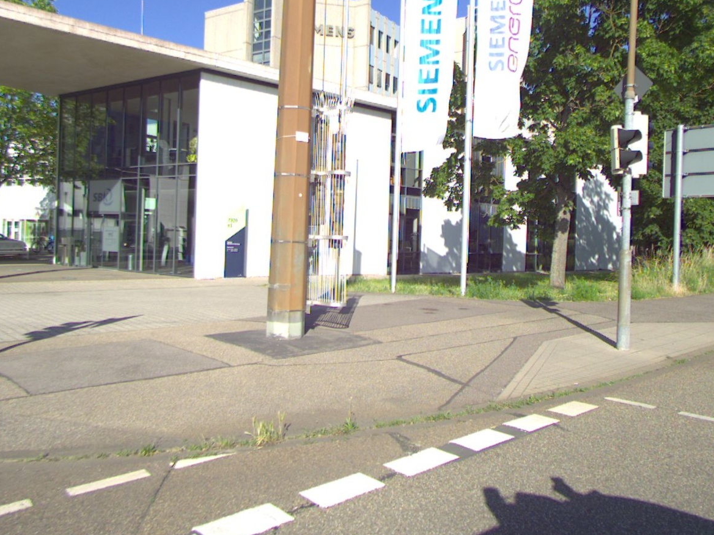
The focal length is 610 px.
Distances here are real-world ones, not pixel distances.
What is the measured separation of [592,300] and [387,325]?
19.1ft

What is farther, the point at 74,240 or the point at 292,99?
the point at 74,240

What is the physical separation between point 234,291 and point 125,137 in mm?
18439

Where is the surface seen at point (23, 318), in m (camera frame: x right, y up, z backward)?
(-5.79, -0.85, -10.44)

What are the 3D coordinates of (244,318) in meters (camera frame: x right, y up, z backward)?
(-1.91, -0.83, -10.27)

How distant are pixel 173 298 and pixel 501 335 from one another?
815cm

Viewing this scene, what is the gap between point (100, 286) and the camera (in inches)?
725

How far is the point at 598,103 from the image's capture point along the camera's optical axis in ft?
50.3

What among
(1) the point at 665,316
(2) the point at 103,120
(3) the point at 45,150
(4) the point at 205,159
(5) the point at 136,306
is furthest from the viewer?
(2) the point at 103,120

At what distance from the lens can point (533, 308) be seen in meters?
11.8

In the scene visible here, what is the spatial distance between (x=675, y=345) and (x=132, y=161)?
24.9m

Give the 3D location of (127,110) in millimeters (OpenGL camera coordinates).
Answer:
(-11221, 7365, -28967)

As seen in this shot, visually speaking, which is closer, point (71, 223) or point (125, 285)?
point (125, 285)

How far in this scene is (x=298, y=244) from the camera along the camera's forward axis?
8334 mm

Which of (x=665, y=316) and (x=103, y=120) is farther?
(x=103, y=120)

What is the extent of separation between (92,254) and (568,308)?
73.5 feet

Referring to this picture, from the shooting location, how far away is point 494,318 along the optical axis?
10345mm

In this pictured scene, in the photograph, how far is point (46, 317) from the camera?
10.6 m

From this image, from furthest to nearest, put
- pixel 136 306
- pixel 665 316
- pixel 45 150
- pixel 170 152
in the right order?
pixel 45 150 > pixel 170 152 > pixel 136 306 > pixel 665 316

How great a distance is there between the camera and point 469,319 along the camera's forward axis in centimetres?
1027

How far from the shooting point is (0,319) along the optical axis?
1020 cm

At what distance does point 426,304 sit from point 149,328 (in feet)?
17.5

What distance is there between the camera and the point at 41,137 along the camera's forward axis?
30.9m
